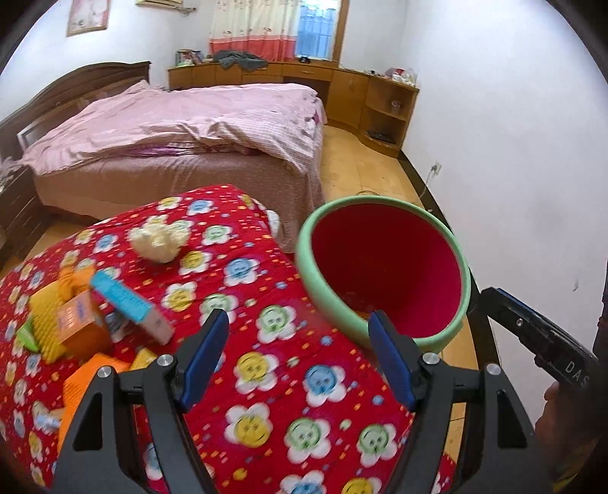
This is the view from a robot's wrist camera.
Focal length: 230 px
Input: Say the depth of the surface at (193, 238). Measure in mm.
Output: I'd say 281 mm.
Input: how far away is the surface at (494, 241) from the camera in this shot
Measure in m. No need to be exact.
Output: Maybe 0.82 m.
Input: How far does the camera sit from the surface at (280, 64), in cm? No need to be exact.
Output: Close to 219 cm.
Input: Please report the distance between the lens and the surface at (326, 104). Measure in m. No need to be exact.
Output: It's 2.49 m away.
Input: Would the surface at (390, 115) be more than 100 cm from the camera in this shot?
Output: Yes
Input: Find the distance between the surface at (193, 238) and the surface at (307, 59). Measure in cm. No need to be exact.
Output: approx 321 cm
